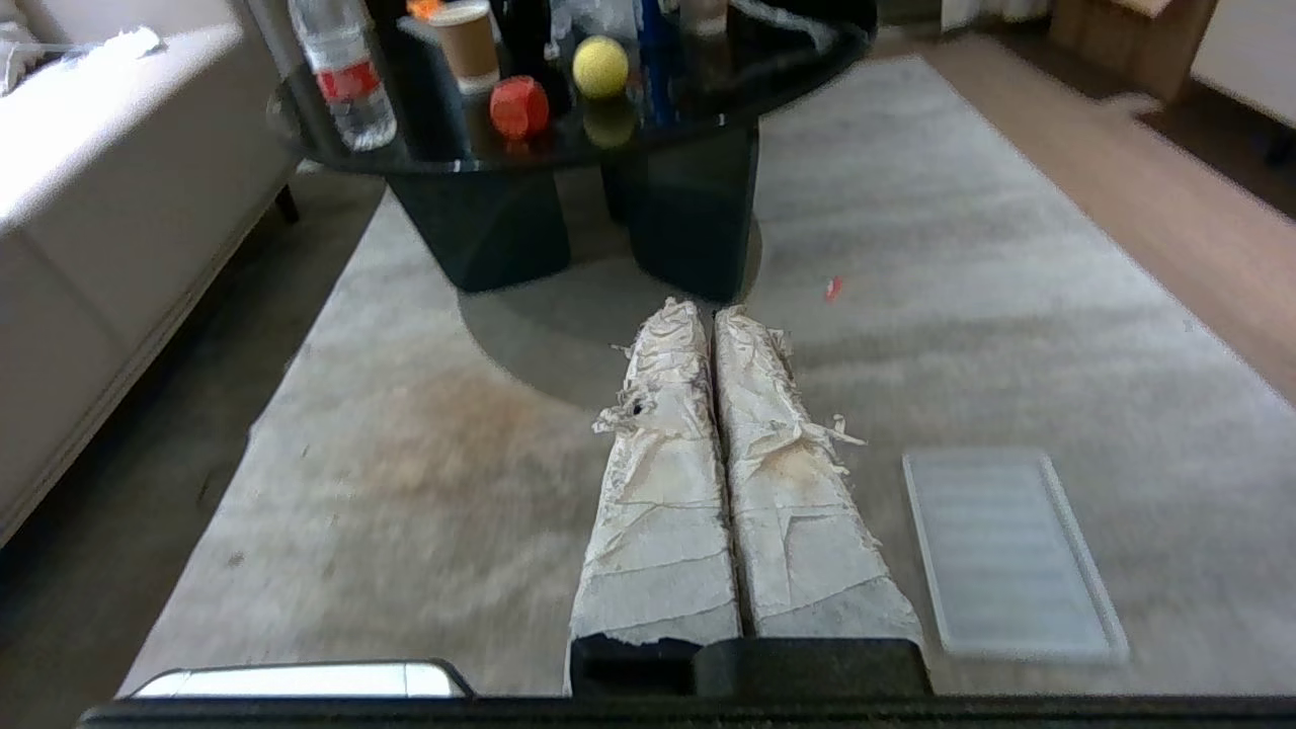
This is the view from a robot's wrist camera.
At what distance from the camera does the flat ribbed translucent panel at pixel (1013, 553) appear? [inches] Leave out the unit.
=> 30.1
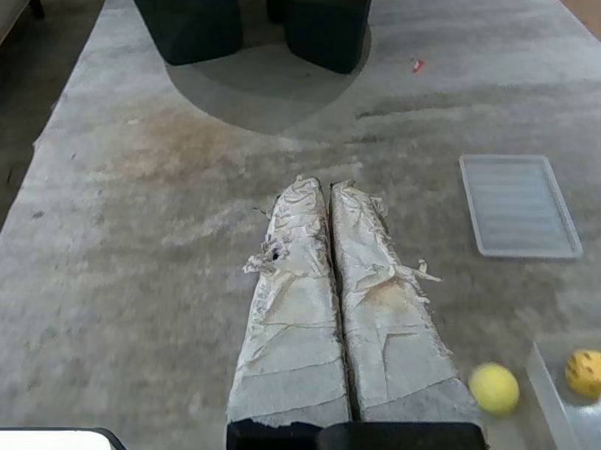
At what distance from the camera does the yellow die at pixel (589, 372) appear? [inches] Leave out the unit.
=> 26.2
